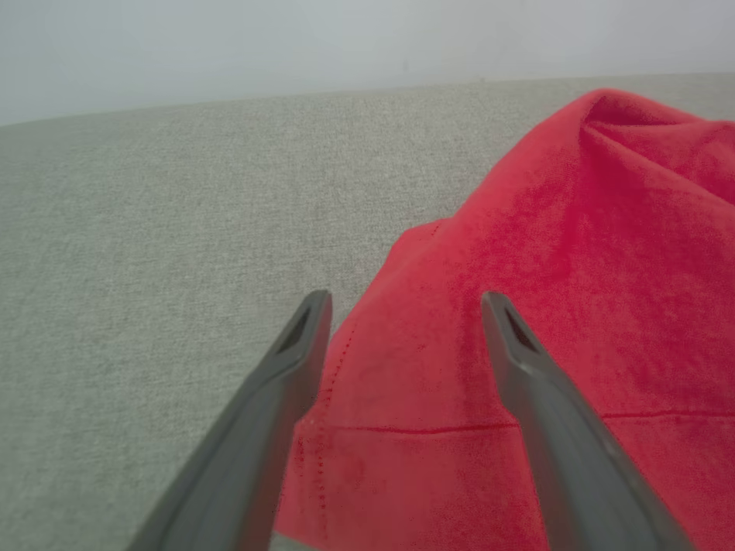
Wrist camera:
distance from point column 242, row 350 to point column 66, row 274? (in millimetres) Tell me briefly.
Just about 84 millimeters.

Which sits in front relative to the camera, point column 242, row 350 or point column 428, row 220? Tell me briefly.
Point column 242, row 350 is closer.

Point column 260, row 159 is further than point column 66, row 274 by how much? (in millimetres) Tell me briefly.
Approximately 40 millimeters.

